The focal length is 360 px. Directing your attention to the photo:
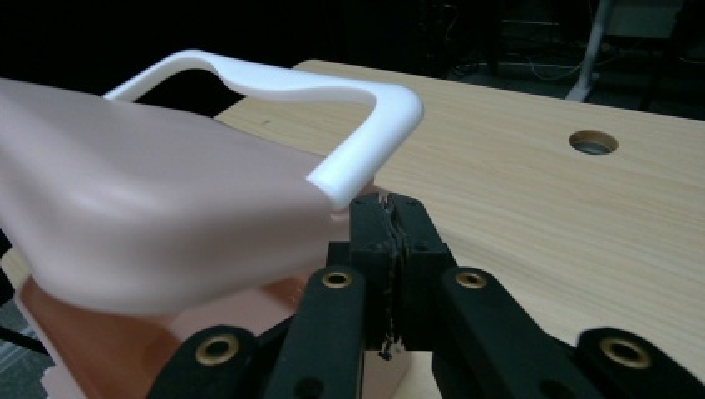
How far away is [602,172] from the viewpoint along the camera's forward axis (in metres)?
0.39

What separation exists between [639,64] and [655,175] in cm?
172.0

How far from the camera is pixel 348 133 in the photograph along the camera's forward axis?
0.52 meters

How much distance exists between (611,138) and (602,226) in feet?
0.49

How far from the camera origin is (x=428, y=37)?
1.82 meters

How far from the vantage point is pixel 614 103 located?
1.47 meters

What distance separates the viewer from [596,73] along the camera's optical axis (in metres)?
1.59

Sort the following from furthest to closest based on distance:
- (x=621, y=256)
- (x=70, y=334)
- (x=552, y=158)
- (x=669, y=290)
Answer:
(x=552, y=158), (x=621, y=256), (x=669, y=290), (x=70, y=334)

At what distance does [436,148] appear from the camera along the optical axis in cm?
46.3

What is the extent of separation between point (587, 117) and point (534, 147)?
95mm

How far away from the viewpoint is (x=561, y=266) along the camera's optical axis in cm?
31.3

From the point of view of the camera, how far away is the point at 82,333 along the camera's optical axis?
0.844 feet

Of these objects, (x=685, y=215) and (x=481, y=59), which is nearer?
(x=685, y=215)

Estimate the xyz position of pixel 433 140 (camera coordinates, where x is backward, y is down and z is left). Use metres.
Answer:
(-0.477, -0.077, -0.107)

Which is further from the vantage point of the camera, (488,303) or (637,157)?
(637,157)

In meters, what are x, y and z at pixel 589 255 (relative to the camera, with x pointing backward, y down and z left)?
(-0.316, 0.050, -0.209)

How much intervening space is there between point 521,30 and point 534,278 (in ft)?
7.06

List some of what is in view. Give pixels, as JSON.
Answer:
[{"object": "handle", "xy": [366, 150]}]
